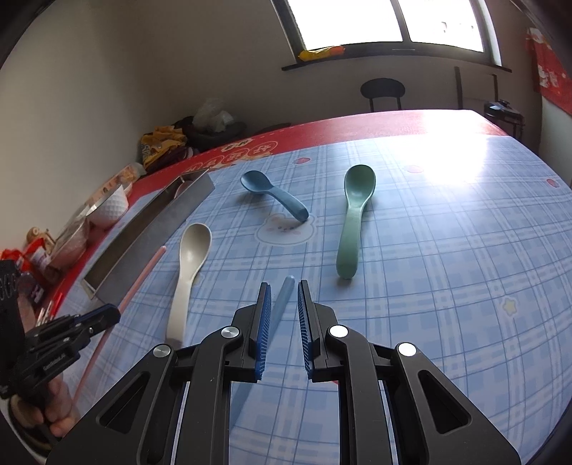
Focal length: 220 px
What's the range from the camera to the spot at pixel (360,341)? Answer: Roughly 0.067 meters from the viewpoint.
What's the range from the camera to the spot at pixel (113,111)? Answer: Roughly 0.749 meters from the viewpoint.
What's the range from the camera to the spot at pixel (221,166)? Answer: Roughly 0.474 meters from the viewpoint.
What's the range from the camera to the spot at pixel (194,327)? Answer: Roughly 0.173 meters from the viewpoint.
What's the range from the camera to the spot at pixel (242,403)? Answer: Roughly 0.113 meters from the viewpoint.
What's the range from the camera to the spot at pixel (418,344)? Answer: Roughly 0.109 meters from the viewpoint.
